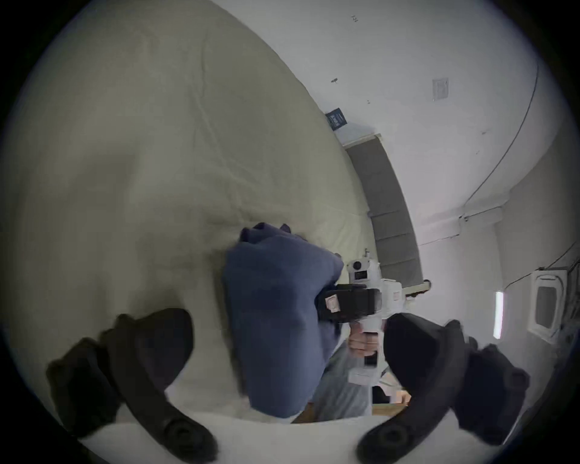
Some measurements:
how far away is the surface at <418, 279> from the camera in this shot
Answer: About 83.4 cm.
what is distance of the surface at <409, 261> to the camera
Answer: About 88.2 cm.
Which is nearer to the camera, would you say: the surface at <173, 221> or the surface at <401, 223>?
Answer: The surface at <173, 221>.
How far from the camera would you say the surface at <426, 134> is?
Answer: About 108.9 cm.
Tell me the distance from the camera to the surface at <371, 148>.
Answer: About 111.7 cm.
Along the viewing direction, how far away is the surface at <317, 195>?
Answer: About 34.0 cm.
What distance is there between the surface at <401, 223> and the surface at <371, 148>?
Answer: About 61.8 cm.
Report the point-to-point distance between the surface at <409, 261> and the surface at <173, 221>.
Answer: About 114.2 cm.
